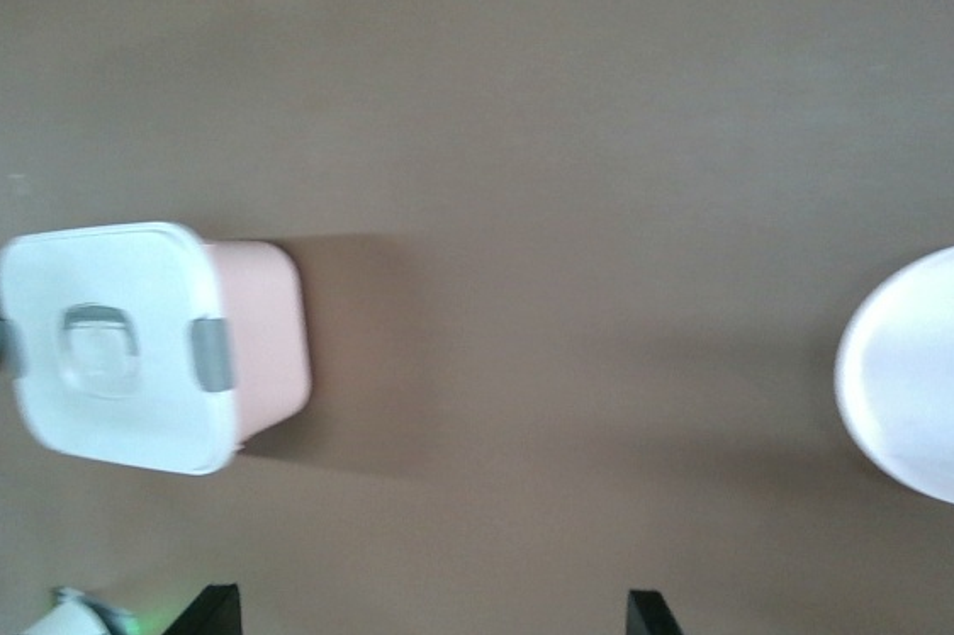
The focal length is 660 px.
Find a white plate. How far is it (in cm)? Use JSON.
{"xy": [929, 359], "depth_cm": 46.1}
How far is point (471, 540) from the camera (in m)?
0.68
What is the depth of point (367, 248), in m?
0.67
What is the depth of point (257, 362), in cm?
64.0
